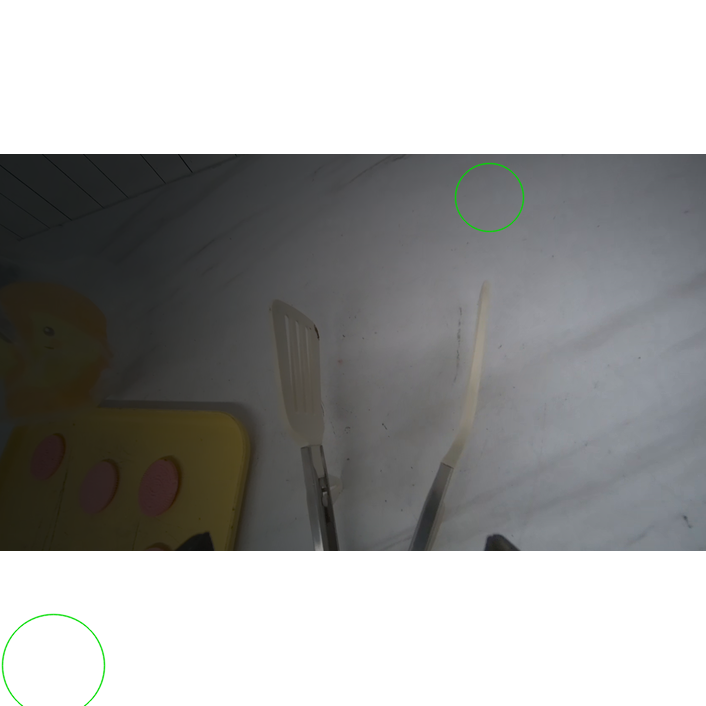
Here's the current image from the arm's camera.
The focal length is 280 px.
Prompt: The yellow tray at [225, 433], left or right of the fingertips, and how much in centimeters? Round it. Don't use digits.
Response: ten centimetres left

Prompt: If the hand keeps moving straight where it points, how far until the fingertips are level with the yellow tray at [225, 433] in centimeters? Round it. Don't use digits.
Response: fourteen centimetres

